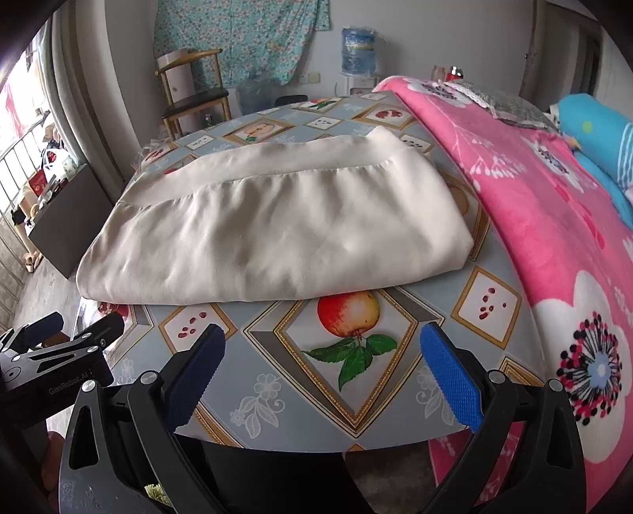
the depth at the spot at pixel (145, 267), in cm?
Roughly 21.9 centimeters.
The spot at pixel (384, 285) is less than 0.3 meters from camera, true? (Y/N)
Y
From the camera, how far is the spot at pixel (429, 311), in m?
Maybe 0.206 meters.
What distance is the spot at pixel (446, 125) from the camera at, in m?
0.412 meters from the camera.
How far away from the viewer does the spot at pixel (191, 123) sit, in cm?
The camera is 140.1 centimeters from the spot at pixel (191, 123).
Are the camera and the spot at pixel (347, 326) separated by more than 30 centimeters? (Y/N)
N
